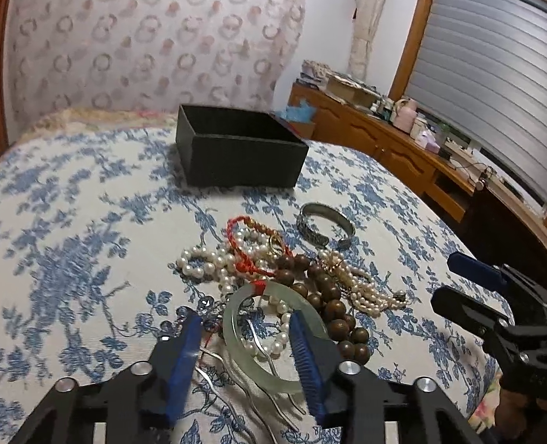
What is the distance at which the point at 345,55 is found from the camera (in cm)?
206.0

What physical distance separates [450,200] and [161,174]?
53.89 inches

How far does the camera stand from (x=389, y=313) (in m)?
0.201

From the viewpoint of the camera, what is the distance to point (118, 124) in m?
1.069

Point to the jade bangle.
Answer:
(246,346)

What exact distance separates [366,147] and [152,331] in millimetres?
1738

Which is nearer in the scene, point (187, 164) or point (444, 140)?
point (187, 164)

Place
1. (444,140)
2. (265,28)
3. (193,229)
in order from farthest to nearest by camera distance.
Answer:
(265,28)
(444,140)
(193,229)

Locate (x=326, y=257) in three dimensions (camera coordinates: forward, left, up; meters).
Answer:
(0.218, -0.044, -0.029)

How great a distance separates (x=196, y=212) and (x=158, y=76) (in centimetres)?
200.2

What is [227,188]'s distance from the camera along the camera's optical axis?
280mm

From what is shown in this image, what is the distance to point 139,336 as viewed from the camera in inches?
4.99

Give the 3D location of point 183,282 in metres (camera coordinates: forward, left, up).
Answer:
(0.169, 0.060, -0.040)

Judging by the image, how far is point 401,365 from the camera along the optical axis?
16.0cm

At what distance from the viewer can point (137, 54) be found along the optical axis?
149.4 centimetres

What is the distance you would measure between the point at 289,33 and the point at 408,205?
215.3 centimetres

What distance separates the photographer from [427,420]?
0.047 meters

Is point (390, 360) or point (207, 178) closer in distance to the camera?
point (390, 360)
